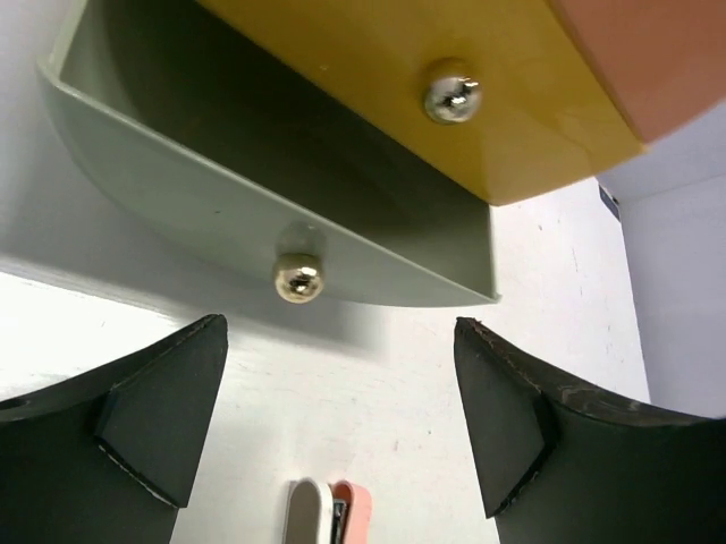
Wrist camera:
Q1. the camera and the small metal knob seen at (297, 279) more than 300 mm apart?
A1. No

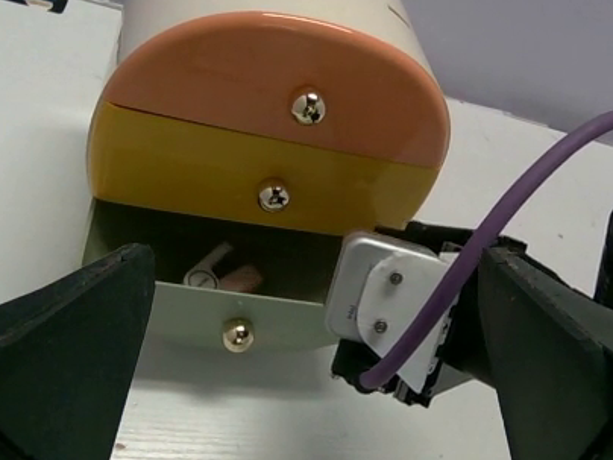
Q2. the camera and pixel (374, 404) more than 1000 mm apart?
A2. No

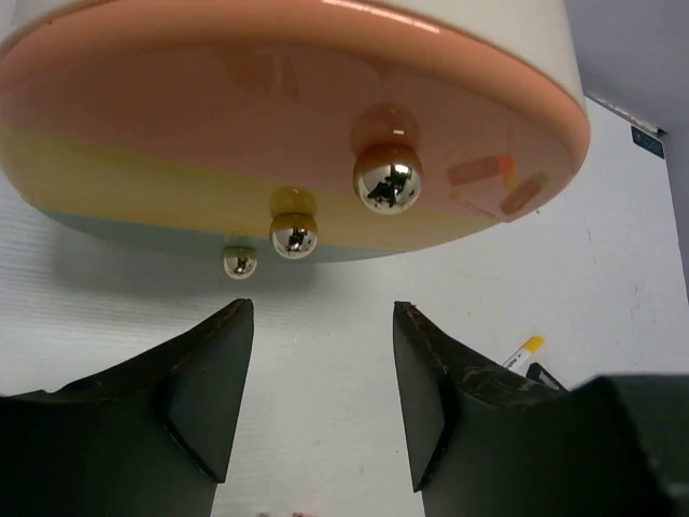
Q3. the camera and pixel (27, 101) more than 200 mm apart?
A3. No

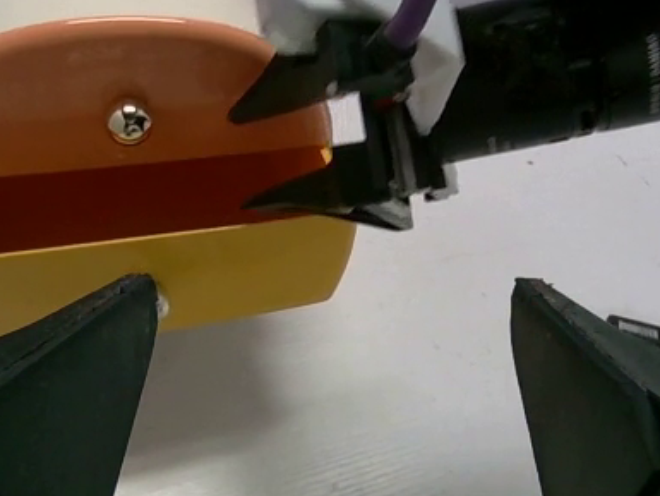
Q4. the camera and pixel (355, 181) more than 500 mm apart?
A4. No

